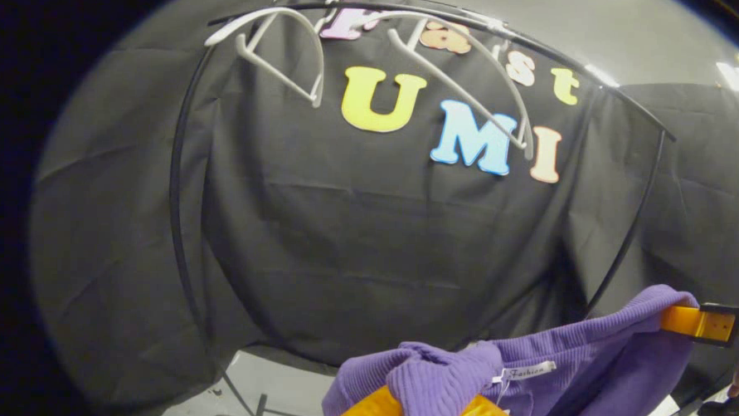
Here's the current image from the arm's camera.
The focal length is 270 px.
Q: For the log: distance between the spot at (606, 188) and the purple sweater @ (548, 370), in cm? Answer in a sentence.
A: The real-world distance between the spot at (606, 188) and the purple sweater @ (548, 370) is approximately 137.6 centimeters.
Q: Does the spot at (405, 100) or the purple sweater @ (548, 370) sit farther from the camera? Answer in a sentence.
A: Of the spot at (405, 100) and the purple sweater @ (548, 370), the one farther from the camera is the spot at (405, 100).
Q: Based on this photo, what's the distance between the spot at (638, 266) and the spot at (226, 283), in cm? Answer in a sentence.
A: The estimated distance from the spot at (226, 283) to the spot at (638, 266) is 181.6 centimeters.
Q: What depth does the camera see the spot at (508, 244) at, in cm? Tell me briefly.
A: The depth of the spot at (508, 244) is 114.7 centimeters.
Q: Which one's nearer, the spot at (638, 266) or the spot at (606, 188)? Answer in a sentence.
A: For the spot at (638, 266) versus the spot at (606, 188), closer to the camera is the spot at (638, 266).
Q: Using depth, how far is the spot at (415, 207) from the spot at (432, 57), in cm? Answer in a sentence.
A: The spot at (415, 207) and the spot at (432, 57) sit about 79.9 centimeters from each other.
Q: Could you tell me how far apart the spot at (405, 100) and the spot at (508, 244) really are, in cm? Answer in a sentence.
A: The distance of the spot at (405, 100) from the spot at (508, 244) is about 90.2 centimeters.
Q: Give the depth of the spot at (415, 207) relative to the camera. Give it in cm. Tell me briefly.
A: The spot at (415, 207) sits 106.9 centimeters from the camera.
